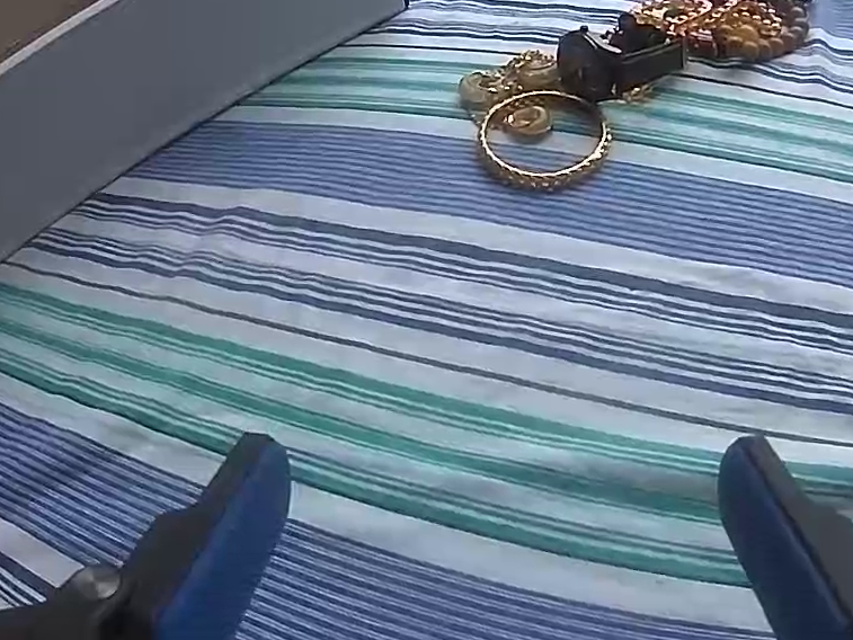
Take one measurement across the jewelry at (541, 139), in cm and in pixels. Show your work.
Real size ~ 6.8 cm
Edges: (476, 139), (610, 139)
Size in pixels = 610 - 476 = 134 px
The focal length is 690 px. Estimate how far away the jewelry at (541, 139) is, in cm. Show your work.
Depth = focal length * real size / size in pixels = 690 * 6.8 / 134 = 35.0 cm
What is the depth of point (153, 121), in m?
0.360
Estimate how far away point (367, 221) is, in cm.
32.1
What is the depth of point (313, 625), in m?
0.204
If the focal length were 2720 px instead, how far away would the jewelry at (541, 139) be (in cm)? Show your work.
Depth = focal length * real size / size in pixels = 2720 * 6.8 / 134 = 138.0 cm
